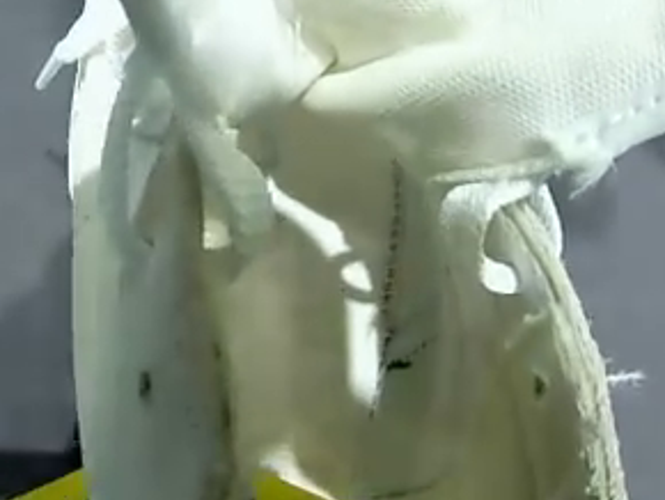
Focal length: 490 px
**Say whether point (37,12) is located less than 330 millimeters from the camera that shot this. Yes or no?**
yes

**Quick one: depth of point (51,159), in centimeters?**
Point (51,159) sits about 13.3 centimeters away.

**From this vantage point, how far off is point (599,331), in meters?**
It's roughly 0.197 meters from the lens.

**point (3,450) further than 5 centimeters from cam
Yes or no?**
yes

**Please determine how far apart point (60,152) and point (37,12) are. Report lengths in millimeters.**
I'd say 62 millimeters.

